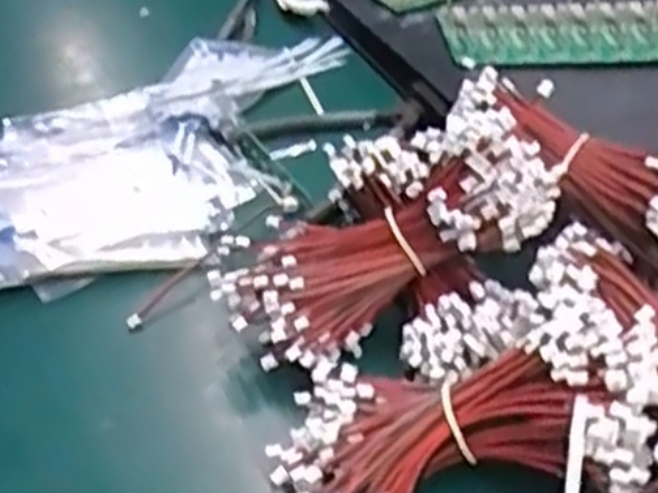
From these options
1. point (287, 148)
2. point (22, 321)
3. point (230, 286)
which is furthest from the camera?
point (287, 148)

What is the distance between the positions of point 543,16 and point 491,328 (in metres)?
0.32

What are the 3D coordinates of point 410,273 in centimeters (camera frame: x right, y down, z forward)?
(4.2, 1.3, 50.0)

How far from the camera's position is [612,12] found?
0.71 m

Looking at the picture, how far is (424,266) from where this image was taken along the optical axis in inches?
19.72

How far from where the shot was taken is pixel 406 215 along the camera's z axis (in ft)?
1.62

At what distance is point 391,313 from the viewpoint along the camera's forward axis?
51.3 cm

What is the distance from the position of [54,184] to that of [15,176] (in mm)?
31

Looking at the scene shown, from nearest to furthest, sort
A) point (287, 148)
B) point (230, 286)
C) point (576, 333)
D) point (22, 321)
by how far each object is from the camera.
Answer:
1. point (576, 333)
2. point (230, 286)
3. point (22, 321)
4. point (287, 148)

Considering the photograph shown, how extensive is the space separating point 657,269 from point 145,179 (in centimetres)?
30.5

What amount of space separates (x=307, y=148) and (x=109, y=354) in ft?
0.67

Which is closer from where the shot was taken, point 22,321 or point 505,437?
point 505,437

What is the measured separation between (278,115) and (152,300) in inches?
7.21

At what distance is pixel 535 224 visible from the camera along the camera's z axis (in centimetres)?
50.4

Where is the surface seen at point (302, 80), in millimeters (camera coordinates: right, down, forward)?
(-20, -123, 704)

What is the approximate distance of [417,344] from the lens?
1.560 ft

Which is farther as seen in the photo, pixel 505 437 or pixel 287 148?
pixel 287 148

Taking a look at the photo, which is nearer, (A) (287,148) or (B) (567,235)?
(B) (567,235)

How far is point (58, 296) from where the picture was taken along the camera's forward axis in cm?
55.0

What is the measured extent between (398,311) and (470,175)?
0.08 metres

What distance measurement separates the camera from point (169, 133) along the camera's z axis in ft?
2.06

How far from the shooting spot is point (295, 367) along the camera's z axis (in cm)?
48.4

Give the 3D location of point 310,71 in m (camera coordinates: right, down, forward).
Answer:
(-0.014, -0.132, 0.716)
